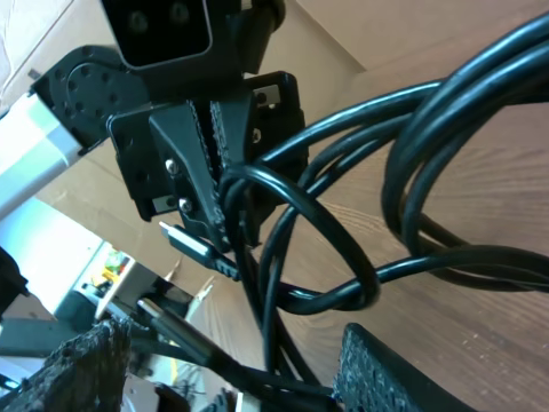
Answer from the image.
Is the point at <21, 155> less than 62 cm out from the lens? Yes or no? Yes.
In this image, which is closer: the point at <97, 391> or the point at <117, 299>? The point at <97, 391>.
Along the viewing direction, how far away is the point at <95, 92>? 23.8 cm.
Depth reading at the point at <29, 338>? 32.8 cm.
